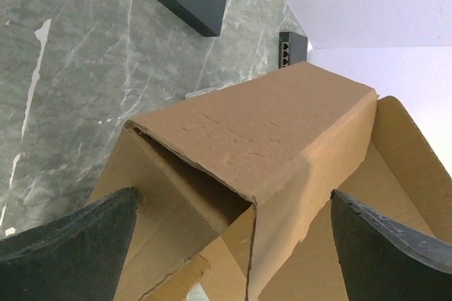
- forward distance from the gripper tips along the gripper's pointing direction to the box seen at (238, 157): 0.4 in
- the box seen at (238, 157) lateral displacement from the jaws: Right by 0.1 in
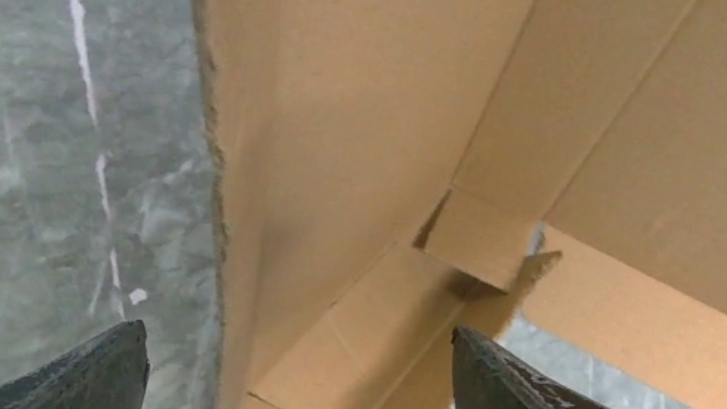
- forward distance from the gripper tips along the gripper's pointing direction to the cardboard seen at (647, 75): 6.7 in
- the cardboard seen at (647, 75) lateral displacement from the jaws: Right by 6.0 in
